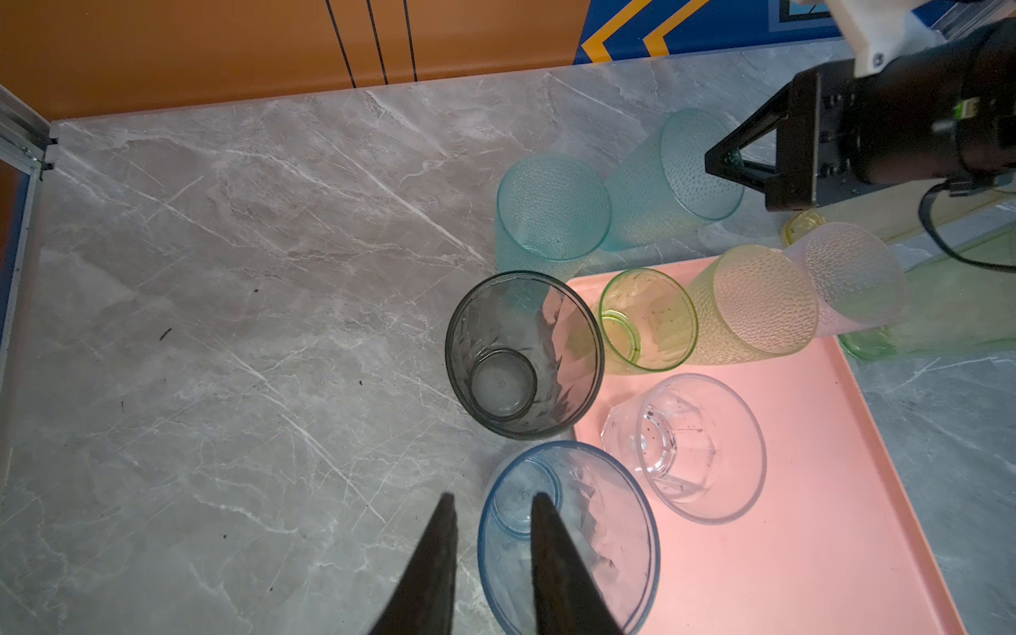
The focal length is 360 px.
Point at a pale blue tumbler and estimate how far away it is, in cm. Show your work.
Location: (552, 223)
Endpoints: (497, 208), (609, 224)
Span in the image = √((609 − 497)² + (224 − 208)²) = 113 px
True span ≈ 7.6 cm
Depth = focal length × true span / span in the image = 360 × 7.6 / 113 = 24.2 cm
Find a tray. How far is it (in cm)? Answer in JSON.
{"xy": [823, 563], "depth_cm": 29.1}
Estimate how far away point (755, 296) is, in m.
0.24
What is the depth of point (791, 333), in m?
0.24
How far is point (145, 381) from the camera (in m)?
0.29
